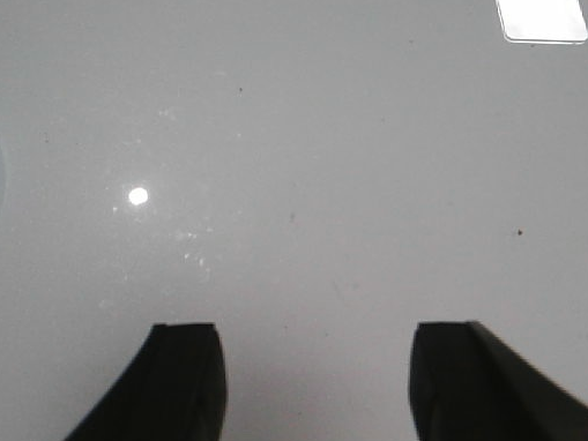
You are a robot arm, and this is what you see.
In camera coordinates, the spot at pixel (51, 391) has a depth of 32 centimeters.
Measured from the camera, the closer of the spot at pixel (267, 366) and the spot at pixel (463, 331) is the spot at pixel (463, 331).
Of the spot at pixel (504, 267) and the spot at pixel (529, 112), the more distant from the viewpoint is the spot at pixel (529, 112).
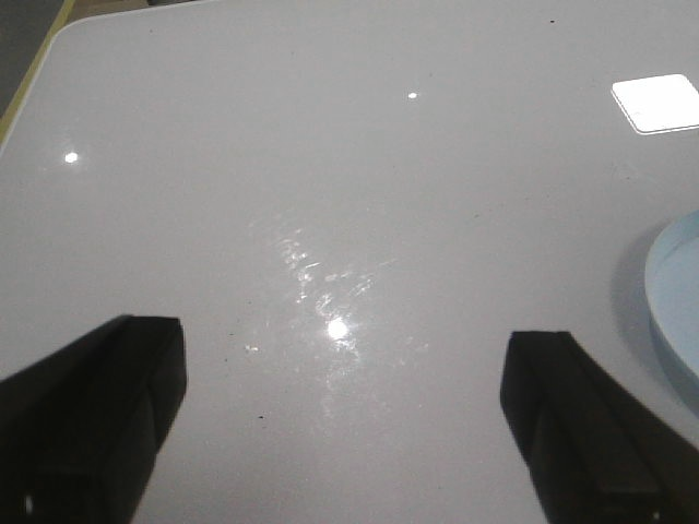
In camera coordinates, the spot at pixel (509, 317) has a depth of 38 centimeters.
Measured from the camera, the closer of the spot at pixel (498, 478) and the spot at pixel (634, 257) is the spot at pixel (498, 478).
Of the spot at pixel (587, 420) and the spot at pixel (668, 69), the more distant from the viewpoint is the spot at pixel (668, 69).
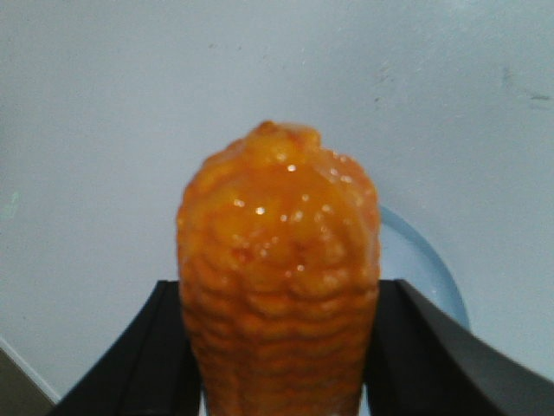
In camera coordinates, the spot at pixel (318, 210) has a depth of 8 centimeters.
Measured from the camera, the closer of the spot at pixel (491, 97) and the spot at pixel (70, 16) is the spot at pixel (491, 97).
Of the spot at pixel (526, 275) and the spot at pixel (202, 107), the more distant from the viewpoint is the spot at pixel (202, 107).
